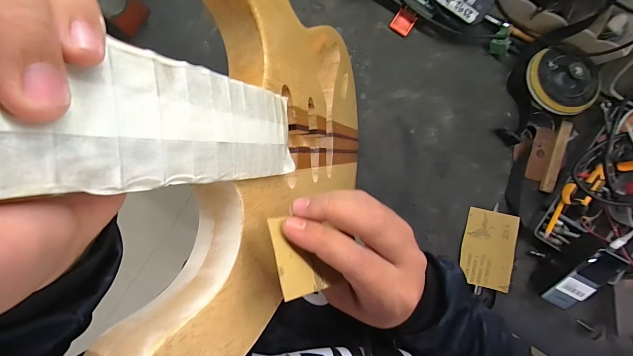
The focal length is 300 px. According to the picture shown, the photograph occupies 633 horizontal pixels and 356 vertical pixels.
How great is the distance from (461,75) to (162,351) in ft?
1.951

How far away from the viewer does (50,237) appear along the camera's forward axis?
0.087 metres

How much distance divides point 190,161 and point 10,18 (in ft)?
0.243

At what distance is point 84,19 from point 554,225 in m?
0.670

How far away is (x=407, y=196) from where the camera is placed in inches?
21.42

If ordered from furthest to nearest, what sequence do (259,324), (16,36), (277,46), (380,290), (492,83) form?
(492,83) > (277,46) > (259,324) > (380,290) > (16,36)

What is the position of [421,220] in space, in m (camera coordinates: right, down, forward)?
(0.192, 0.078, 0.546)

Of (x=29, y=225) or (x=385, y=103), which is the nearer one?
(x=29, y=225)

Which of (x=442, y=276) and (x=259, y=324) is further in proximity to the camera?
(x=442, y=276)

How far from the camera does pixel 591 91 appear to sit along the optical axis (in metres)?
0.496

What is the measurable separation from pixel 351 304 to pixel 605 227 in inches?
22.88

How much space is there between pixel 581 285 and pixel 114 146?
65.0 centimetres

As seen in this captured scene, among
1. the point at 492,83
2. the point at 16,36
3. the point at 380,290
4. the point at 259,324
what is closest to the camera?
the point at 16,36

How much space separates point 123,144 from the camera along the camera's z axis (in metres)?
0.105

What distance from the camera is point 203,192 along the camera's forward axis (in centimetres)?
19.3

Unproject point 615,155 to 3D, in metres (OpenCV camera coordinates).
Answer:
(0.512, -0.039, 0.512)

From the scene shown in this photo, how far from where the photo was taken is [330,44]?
0.392 m

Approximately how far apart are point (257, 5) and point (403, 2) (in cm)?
40.6

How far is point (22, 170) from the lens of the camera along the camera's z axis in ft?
0.261

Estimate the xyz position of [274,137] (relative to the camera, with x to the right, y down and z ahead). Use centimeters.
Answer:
(-2.9, -2.8, 21.2)

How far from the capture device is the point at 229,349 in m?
0.171

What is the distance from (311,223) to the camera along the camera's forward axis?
0.172 meters
